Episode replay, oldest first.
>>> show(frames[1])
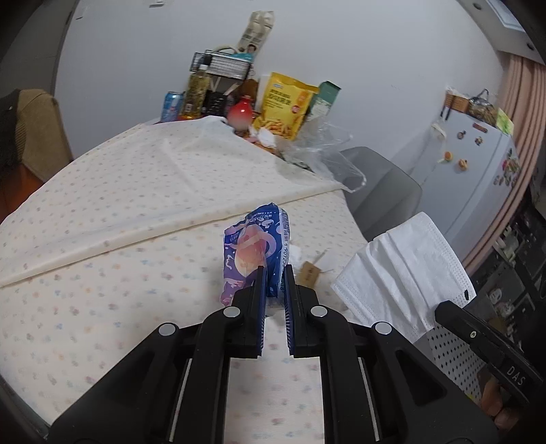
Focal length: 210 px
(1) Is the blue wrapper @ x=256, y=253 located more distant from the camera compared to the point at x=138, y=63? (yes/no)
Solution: No
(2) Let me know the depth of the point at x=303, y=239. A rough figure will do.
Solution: Approximately 0.37 metres
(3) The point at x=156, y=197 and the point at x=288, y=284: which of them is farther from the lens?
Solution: The point at x=156, y=197
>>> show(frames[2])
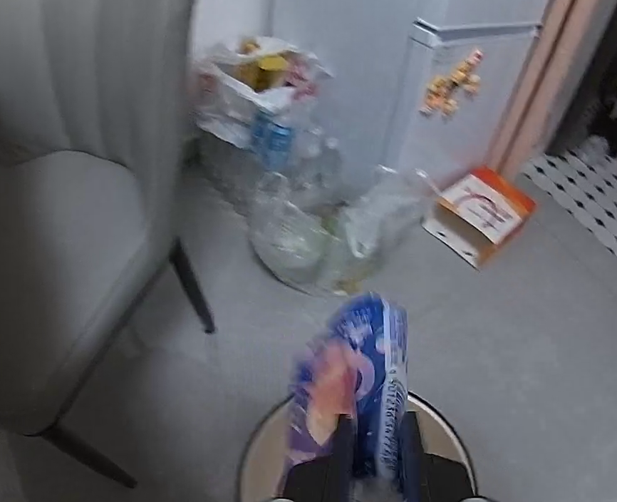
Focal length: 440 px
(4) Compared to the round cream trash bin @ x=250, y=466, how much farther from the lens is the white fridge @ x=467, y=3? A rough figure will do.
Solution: Approximately 0.31 metres
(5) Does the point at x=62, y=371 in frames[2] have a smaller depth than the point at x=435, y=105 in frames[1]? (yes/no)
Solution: Yes
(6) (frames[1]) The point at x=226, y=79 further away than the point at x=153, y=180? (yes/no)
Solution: Yes
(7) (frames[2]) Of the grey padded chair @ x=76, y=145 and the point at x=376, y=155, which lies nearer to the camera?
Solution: The grey padded chair @ x=76, y=145
